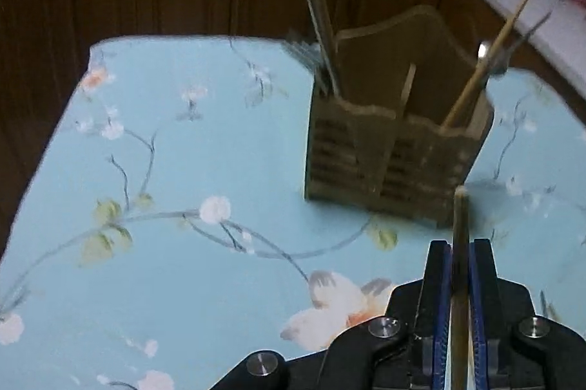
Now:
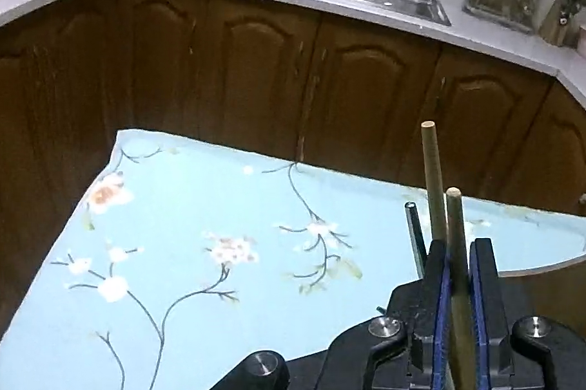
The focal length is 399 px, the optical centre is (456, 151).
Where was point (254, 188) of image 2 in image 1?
[207, 56]
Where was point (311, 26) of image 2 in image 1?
out of view
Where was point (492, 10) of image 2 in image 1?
out of view
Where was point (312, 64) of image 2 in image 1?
out of view
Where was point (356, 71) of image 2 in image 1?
out of view
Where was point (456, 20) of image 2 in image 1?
out of view
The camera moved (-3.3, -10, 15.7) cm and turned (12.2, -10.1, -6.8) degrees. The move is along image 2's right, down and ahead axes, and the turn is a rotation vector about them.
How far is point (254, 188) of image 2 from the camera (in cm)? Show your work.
Match in image 1: (207, 56)
Lens distortion: too large to triangulate
Depth: about 38.5 cm
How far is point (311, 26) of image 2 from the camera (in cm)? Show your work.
Match in image 1: out of view, so can't triangulate
Depth: about 101.2 cm
